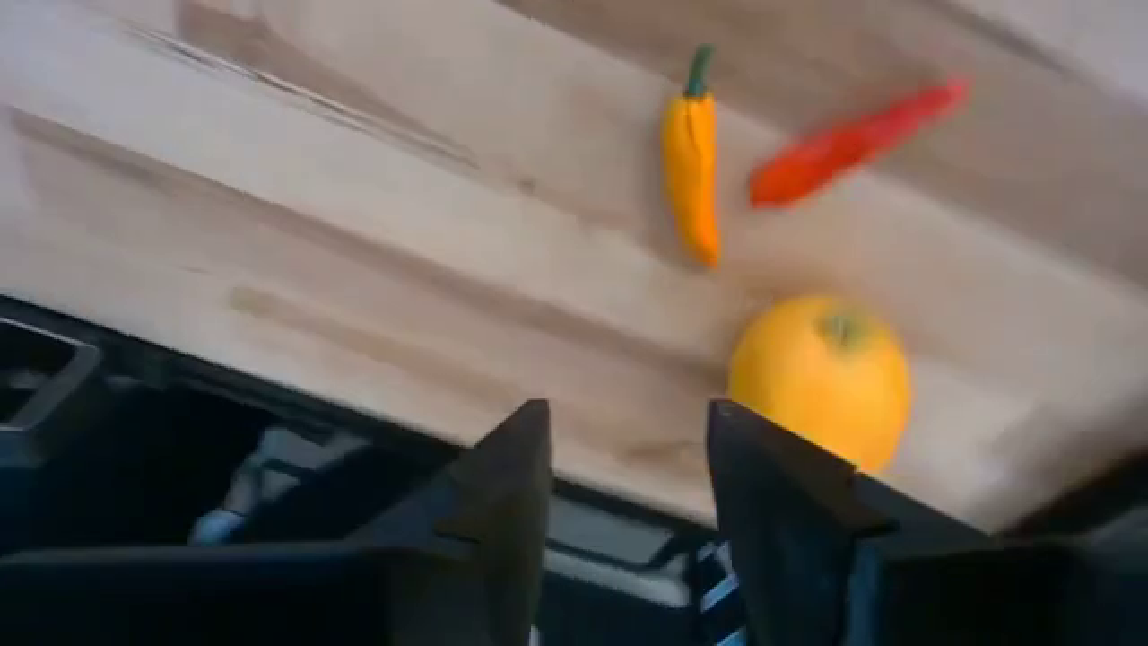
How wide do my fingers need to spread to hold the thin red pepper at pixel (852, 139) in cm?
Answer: ~1.3cm
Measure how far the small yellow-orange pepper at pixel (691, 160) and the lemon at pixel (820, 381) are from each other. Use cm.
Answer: ~7.4cm
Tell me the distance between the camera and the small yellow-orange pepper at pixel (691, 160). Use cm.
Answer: ~16.0cm
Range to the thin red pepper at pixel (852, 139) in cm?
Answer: ~15.4cm
